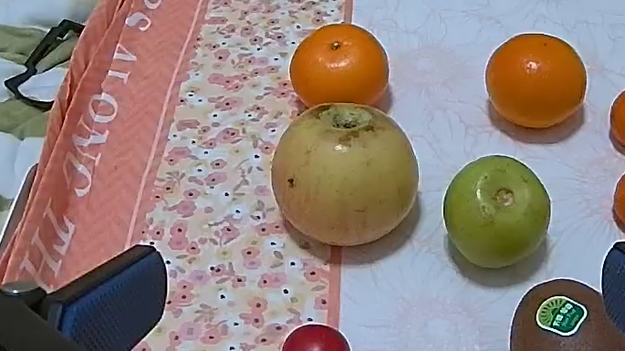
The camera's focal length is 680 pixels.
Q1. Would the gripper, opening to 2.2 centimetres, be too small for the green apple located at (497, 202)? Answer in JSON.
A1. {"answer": true}

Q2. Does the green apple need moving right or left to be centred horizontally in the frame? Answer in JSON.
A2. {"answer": "left"}

